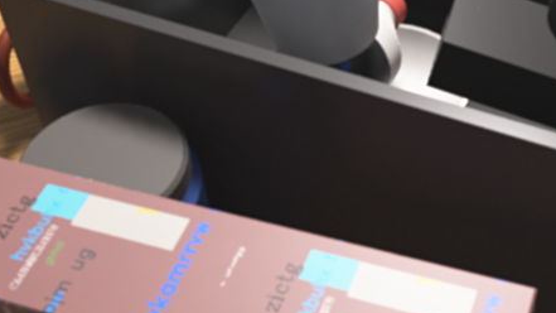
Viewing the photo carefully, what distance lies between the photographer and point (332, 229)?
1.668ft

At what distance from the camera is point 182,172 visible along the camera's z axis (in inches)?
18.26

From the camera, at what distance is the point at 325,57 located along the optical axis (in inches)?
21.30

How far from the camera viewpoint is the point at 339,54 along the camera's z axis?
541 mm

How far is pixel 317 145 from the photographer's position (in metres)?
0.467

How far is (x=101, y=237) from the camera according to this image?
0.349 metres

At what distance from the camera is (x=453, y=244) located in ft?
1.537

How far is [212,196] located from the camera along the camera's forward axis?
21.35 inches

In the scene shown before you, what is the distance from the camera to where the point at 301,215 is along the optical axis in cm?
51.3
